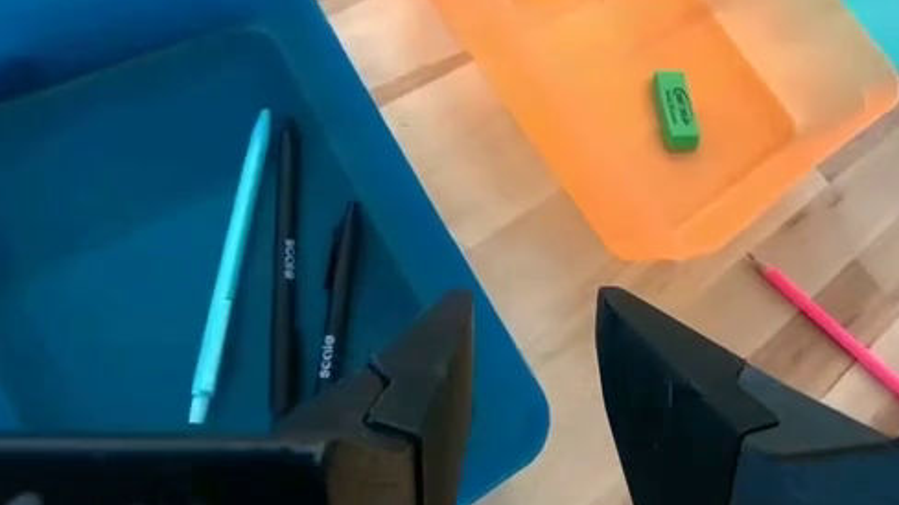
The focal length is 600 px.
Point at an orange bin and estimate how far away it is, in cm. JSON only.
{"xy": [671, 6], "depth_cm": 39.0}
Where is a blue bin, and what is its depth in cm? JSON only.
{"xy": [65, 227], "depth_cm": 26.2}
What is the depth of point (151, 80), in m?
0.289
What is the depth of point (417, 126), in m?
0.320
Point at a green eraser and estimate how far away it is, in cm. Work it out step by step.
Position in the image: (675, 113)
Edges: (667, 70), (684, 152)
Apparent span = sqrt((684 - 667)^2 + (152 - 70)^2) = 84 px
Physical span ≈ 5.1 cm
Distance from the camera = focal length * physical span / apparent span = 600 * 5.1 / 84 = 36.4 cm
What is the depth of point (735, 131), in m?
0.373
